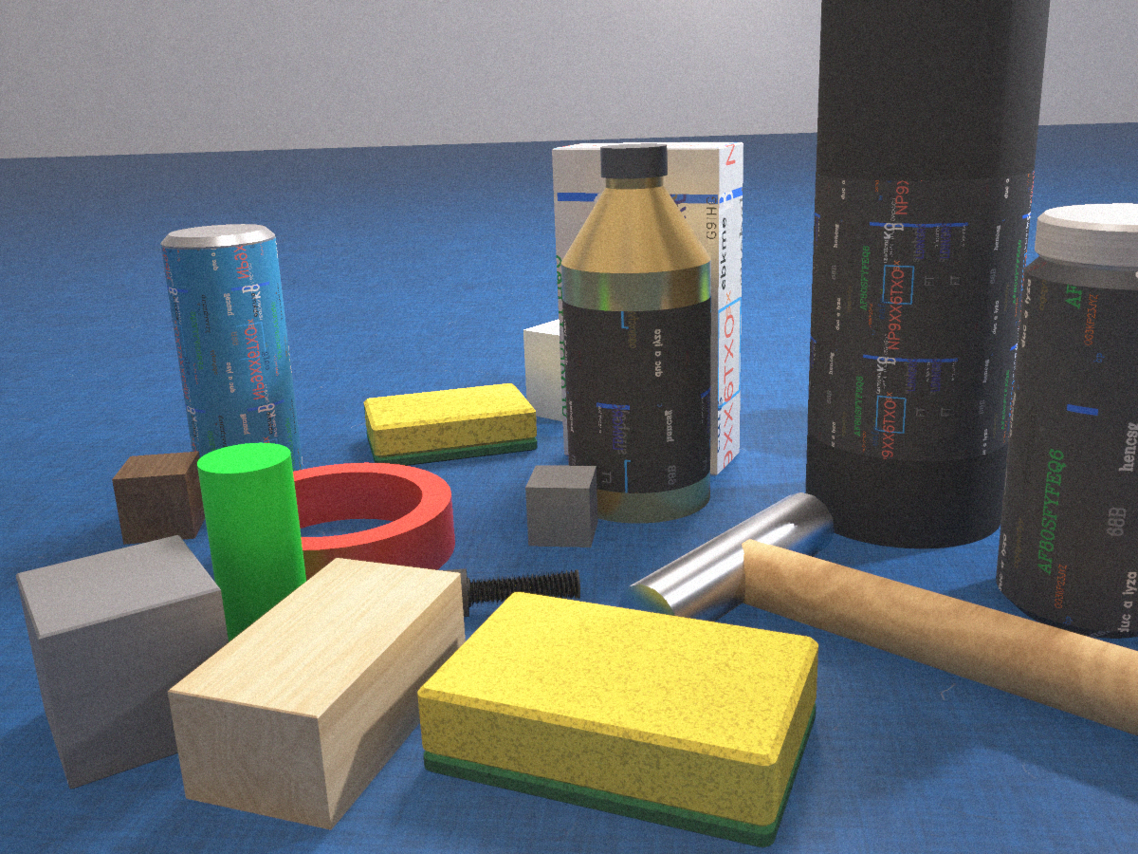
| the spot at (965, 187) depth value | 0.419 m |
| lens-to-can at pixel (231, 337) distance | 0.513 m |
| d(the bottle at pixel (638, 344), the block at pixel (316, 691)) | 0.228 m |
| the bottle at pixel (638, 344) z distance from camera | 0.477 m |
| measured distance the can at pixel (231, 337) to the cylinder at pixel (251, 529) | 0.161 m |
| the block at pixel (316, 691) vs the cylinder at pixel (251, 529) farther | the cylinder |
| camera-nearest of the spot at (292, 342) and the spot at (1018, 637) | the spot at (1018, 637) |
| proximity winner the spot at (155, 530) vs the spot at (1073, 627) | the spot at (1073, 627) |
